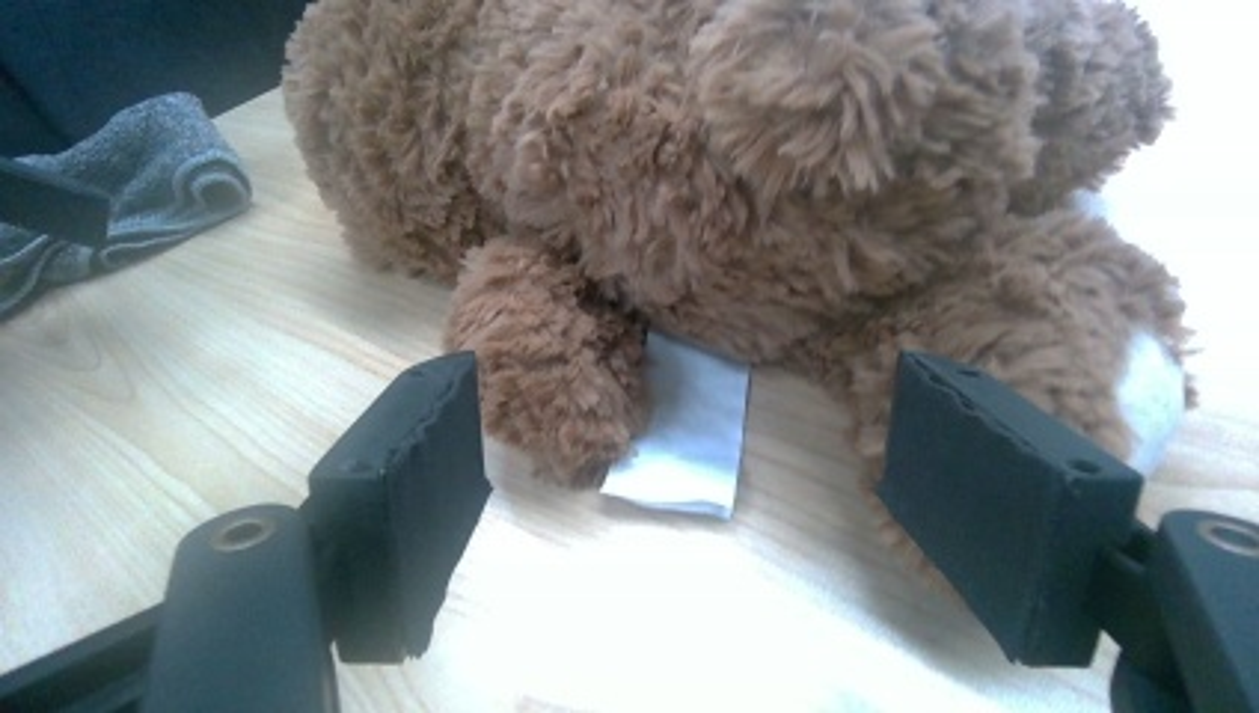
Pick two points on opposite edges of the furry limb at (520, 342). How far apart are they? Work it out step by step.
True span ≈ 6.8 cm
Opposite edges: (455, 295), (640, 430)
Span in pixels = √((640 − 455)² + (430 − 295)²) = 229 px
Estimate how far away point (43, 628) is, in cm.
18.3
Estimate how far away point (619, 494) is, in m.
0.176
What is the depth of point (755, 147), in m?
0.142
